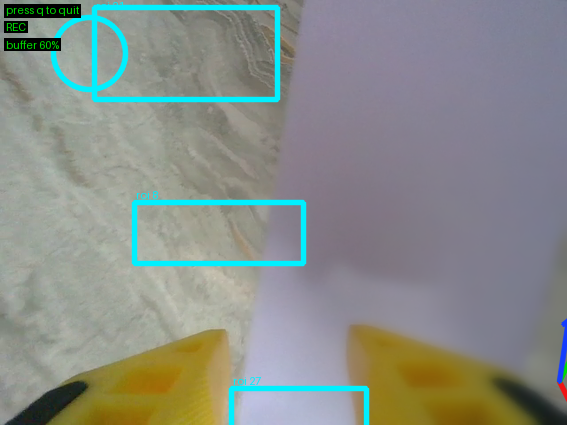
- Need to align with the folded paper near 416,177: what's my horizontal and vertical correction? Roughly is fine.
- right: 5cm, up: 3cm
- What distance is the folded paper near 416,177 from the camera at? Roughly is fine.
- approx. 13cm
